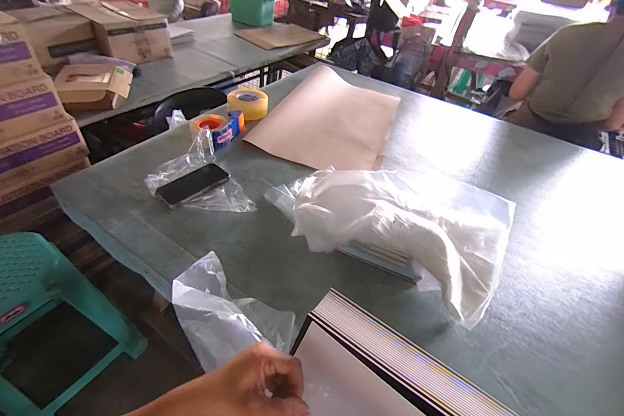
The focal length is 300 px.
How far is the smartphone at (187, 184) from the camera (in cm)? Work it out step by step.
Opposite edges: (162, 199), (224, 170)
True size parallel to the image plane: about 17.2 cm
Size in the image = sqrt((224 - 162)^2 + (199 - 170)^2) = 68 px
Depth = focal length * true size / size in the image = 300 * 17.2 / 68 = 75.9 cm
